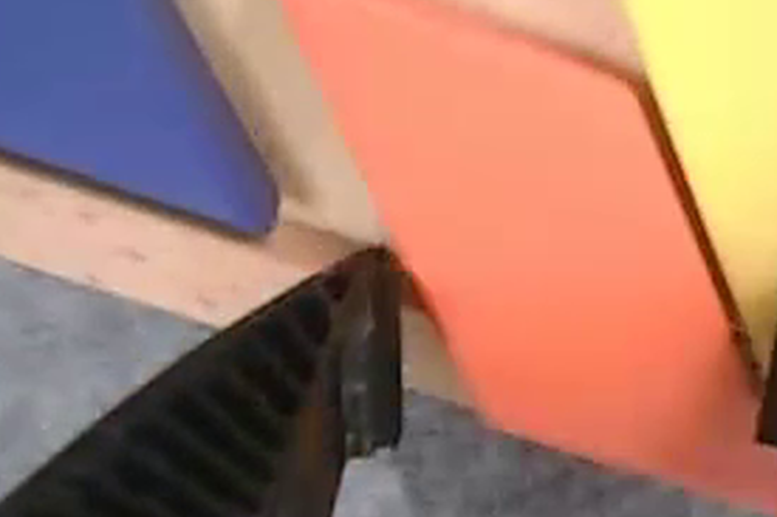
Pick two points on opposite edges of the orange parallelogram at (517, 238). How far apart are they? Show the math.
True size ≈ 3.0 cm
Edge pixels: (415, 286), (677, 165)
Size in pixels = √((677 − 415)² + (286 − 165)²) = 289 px
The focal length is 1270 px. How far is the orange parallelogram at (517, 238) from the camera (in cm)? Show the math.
Depth = focal length × true size ÷ size in pixels = 1270 × 3.0 ÷ 289 = 13.2 cm
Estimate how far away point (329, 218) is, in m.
0.136
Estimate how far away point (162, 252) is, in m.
0.130
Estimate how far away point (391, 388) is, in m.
0.128
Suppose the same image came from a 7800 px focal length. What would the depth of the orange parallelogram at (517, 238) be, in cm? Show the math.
Depth = focal length × true size ÷ size in pixels = 7800 × 3.0 ÷ 289 = 81.0 cm
